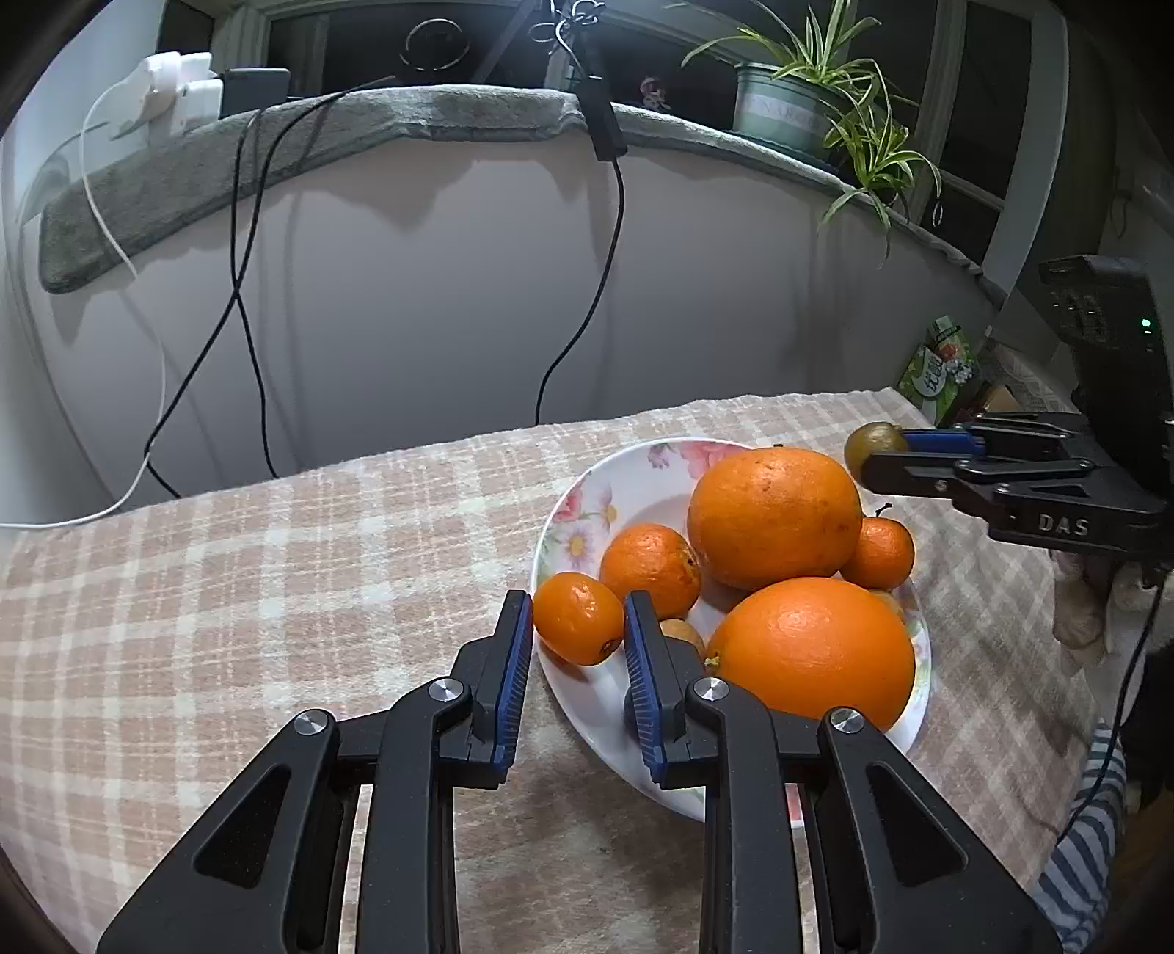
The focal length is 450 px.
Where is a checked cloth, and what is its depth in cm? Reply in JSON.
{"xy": [257, 588], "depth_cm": 15.6}
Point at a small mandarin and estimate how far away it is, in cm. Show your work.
Pixel: (578, 618)
Endpoints: (542, 582), (612, 652)
Apparent size = sqrt((612 - 542)^2 + (652 - 582)^2) = 99 px
Real size ≈ 2.7 cm
Distance = focal length * real size / apparent size = 450 * 2.7 / 99 = 12.3 cm
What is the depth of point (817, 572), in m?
0.143
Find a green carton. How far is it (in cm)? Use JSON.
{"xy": [940, 368], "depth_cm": 59.2}
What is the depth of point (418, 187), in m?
0.248
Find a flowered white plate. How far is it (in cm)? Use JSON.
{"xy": [588, 507], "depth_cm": 18.2}
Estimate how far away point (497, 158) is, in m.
0.253
